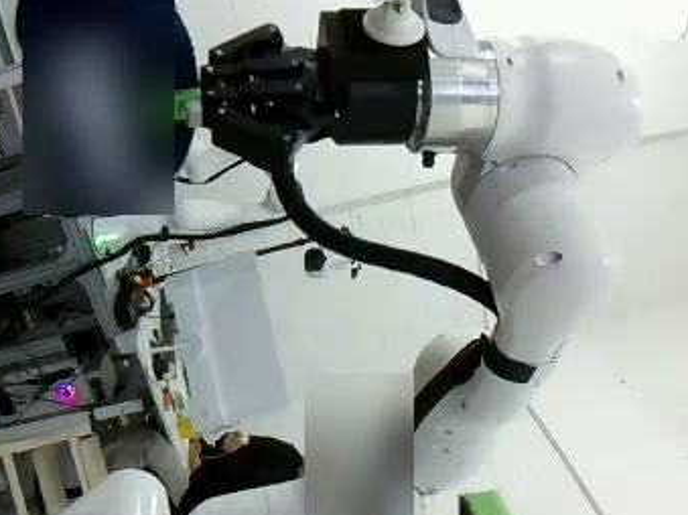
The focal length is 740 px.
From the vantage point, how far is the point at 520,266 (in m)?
0.51

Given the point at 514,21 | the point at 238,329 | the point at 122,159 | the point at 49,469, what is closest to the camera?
the point at 122,159

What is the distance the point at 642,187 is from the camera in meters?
4.07

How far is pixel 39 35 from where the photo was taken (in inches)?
15.41

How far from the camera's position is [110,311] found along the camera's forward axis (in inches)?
92.79

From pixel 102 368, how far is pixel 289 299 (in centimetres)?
148.5

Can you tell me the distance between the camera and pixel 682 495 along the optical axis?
283.9 cm

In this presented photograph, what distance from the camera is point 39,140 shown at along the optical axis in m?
0.44

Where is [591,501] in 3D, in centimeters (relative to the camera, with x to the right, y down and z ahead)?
(110.2, 102.7, 296.8)

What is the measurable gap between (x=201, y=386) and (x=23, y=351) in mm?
681

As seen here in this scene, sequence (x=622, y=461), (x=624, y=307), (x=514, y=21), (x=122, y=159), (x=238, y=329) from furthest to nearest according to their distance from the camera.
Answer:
1. (x=624, y=307)
2. (x=514, y=21)
3. (x=622, y=461)
4. (x=238, y=329)
5. (x=122, y=159)

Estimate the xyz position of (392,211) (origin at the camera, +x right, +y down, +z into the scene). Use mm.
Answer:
(266, -247, 3974)

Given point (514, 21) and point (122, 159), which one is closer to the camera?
point (122, 159)

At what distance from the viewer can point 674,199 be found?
411.7 centimetres

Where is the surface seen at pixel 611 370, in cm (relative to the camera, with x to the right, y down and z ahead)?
(148.5, 58.5, 385.2)

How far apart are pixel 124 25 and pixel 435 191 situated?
11.901 ft

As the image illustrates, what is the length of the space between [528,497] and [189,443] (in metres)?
1.54

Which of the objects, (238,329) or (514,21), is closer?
(238,329)

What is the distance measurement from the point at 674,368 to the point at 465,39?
3732mm

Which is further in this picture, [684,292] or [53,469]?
[684,292]

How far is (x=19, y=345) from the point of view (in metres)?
2.50

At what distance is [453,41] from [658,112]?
3946 mm

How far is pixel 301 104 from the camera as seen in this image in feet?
1.54
